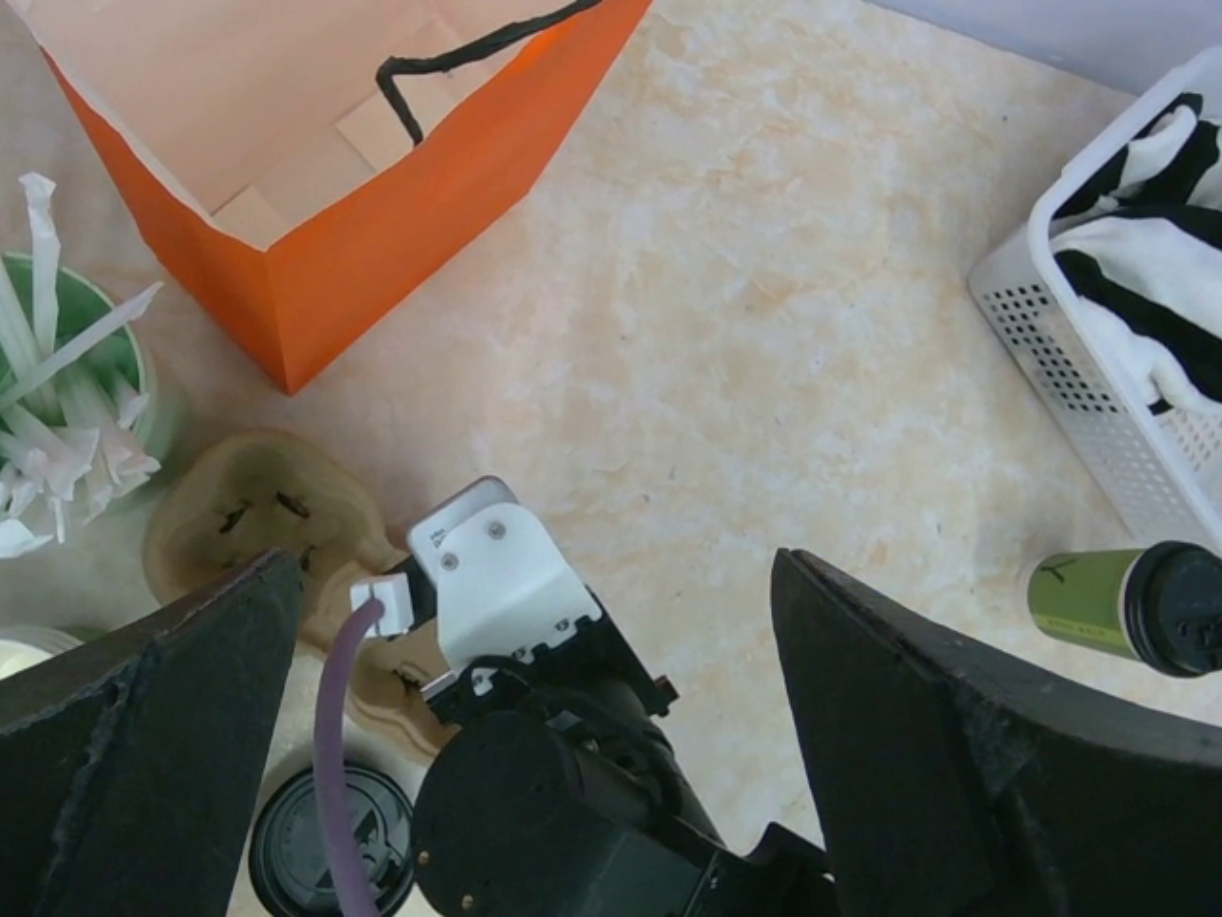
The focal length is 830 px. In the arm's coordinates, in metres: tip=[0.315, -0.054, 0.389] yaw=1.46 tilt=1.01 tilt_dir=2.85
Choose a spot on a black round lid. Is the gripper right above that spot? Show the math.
Black round lid: pixel (291, 879)
Where the gripper would land: (416, 561)
Gap right in the image ≈ -0.036 m
Gap up in the image ≈ -0.179 m
Image right, in the arm's axes = (cos(yaw), sin(yaw)) = (cos(1.46), sin(1.46)) = (0.111, 0.994)
Image up, in the arm's axes = (-sin(yaw), cos(yaw)) = (-0.994, 0.111)
Move = gap right × image right + gap up × image up = -0.036 × (0.111, 0.994) + (-0.179) × (-0.994, 0.111) = (0.174, -0.056) m
New position = tip + move = (0.315, -0.054) + (0.174, -0.056) = (0.489, -0.110) m
Length of the move = √(0.174² + (-0.056)²) = 0.183 m
Lined up (within 0.02 m)? 0.183 ≥ 0.02, so no
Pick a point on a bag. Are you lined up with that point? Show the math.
Bag: pixel (252, 104)
Where the gripper would land: (416, 561)
Gap right in the image ≈ -0.071 m
Gap up in the image ≈ 0.229 m
Image right, in the arm's axes = (cos(yaw), sin(yaw)) = (cos(1.46), sin(1.46)) = (0.111, 0.994)
Image up, in the arm's axes = (-sin(yaw), cos(yaw)) = (-0.994, 0.111)
Move = gap right × image right + gap up × image up = -0.071 × (0.111, 0.994) + 0.229 × (-0.994, 0.111) = (-0.236, -0.045) m
New position = tip + move = (0.315, -0.054) + (-0.236, -0.045) = (0.079, -0.099) m
Length of the move = √((-0.236)² + (-0.045)²) = 0.240 m
Lined up (within 0.02 m)? 0.240 ≥ 0.02, so no
